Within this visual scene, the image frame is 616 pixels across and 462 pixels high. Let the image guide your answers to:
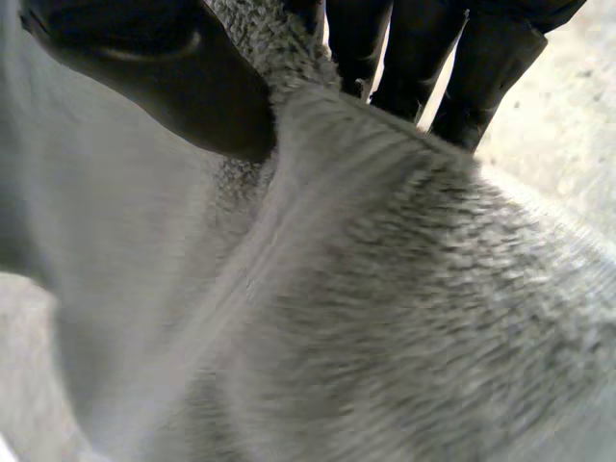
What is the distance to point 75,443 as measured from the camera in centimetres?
55.9

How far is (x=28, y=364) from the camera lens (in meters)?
0.60

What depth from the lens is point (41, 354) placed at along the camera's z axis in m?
0.61

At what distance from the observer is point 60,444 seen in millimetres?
562

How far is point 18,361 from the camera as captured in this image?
608mm

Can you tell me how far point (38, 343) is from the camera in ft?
2.02

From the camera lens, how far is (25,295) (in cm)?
64.3
